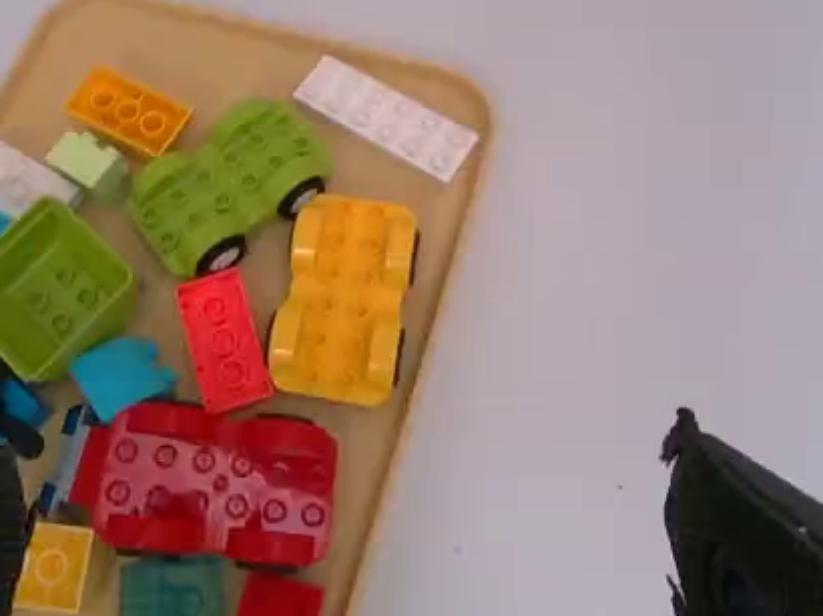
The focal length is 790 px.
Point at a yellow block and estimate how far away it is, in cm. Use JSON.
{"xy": [55, 570], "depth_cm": 31.8}
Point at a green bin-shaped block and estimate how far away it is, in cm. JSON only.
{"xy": [47, 291], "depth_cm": 36.6}
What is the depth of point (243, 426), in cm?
32.6
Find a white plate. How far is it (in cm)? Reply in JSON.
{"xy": [386, 121], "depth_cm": 40.7}
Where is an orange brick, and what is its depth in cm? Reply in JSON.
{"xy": [129, 113], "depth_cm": 40.9}
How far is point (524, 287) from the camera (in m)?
0.378
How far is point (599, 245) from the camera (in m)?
0.384
